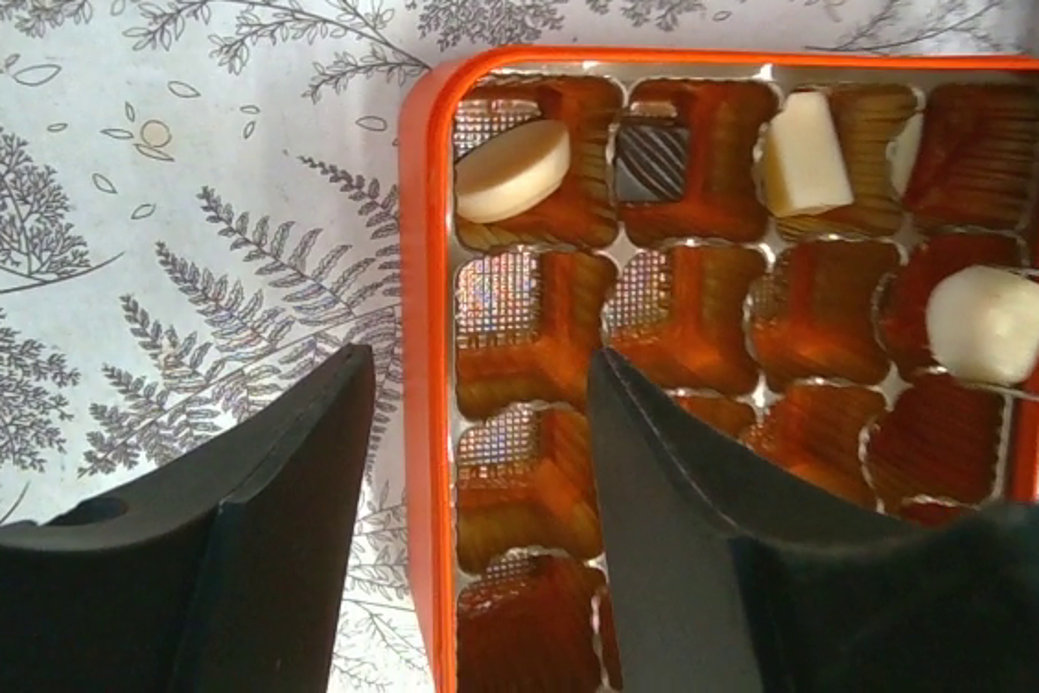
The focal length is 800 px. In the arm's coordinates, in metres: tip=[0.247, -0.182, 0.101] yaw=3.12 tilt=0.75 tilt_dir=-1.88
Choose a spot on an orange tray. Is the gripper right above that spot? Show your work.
Orange tray: pixel (750, 305)
Going straight down, the gripper lands at: (440, 314)
Error right in the image ≈ 0.097 m
Error up in the image ≈ -0.008 m
Image right, in the arm's axes = (cos(yaw), sin(yaw)) = (cos(3.12), sin(3.12)) = (-1.000, 0.022)
Image up, in the arm's axes = (-sin(yaw), cos(yaw)) = (-0.022, -1.000)
Move = error right × image right + error up × image up = 0.097 × (-1.000, 0.022) + (-0.008) × (-0.022, -1.000) = (-0.097, 0.010) m
Goal = tip + move = (0.247, -0.182) + (-0.097, 0.010) = (0.150, -0.172) m
Length of the move = √((-0.097)² + 0.010²) = 0.098 m
Lined up (within 0.02 m)? 0.098 ≥ 0.02, so no
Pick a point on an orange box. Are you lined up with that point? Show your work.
Orange box: pixel (544, 581)
Going straight down, the gripper lands at: (440, 314)
Error right in the image ≈ 0.044 m
Error up in the image ≈ -0.104 m
Image right, in the arm's axes = (cos(yaw), sin(yaw)) = (cos(3.12), sin(3.12)) = (-1.000, 0.022)
Image up, in the arm's axes = (-sin(yaw), cos(yaw)) = (-0.022, -1.000)
Move = error right × image right + error up × image up = 0.044 × (-1.000, 0.022) + (-0.104) × (-0.022, -1.000) = (-0.042, 0.105) m
Goal = tip + move = (0.247, -0.182) + (-0.042, 0.105) = (0.205, -0.077) m
Length of the move = √((-0.042)² + 0.105²) = 0.113 m
Lined up (within 0.02 m)? 0.113 ≥ 0.02, so no
